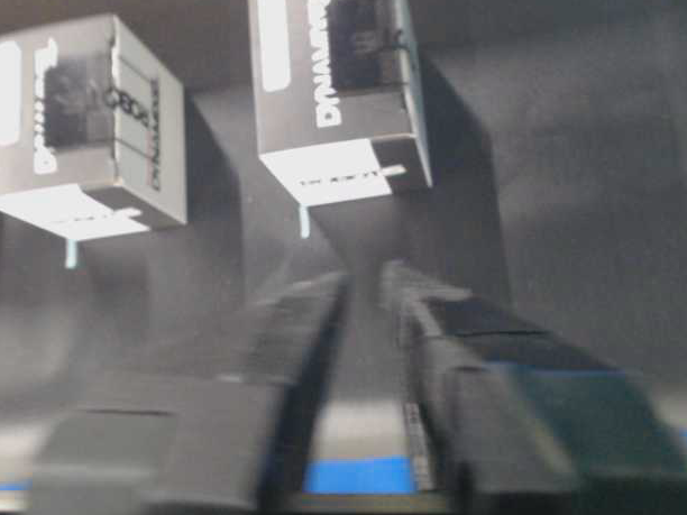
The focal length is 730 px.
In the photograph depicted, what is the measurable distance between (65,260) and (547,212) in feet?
0.592

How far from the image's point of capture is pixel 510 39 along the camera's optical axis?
0.867 ft

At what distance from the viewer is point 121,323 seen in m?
0.271

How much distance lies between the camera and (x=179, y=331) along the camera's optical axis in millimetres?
266

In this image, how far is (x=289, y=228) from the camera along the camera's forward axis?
0.875 ft

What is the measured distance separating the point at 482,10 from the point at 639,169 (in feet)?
0.266

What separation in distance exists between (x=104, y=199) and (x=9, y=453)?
0.108 meters

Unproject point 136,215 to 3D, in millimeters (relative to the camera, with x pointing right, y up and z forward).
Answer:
(-74, 15, 259)

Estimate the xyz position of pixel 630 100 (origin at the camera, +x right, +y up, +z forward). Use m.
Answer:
(0.098, 0.054, 0.251)

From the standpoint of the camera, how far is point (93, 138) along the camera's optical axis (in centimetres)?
23.1

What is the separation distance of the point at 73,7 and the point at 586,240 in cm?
22.6

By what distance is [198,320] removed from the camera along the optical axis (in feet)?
0.872

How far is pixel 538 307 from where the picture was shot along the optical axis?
243 millimetres

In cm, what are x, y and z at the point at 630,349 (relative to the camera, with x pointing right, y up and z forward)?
(9.2, -3.0, 23.5)

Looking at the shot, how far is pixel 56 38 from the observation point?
24.2cm

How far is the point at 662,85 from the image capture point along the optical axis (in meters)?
0.250

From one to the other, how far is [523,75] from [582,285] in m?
0.078

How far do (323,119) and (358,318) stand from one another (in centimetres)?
7.4
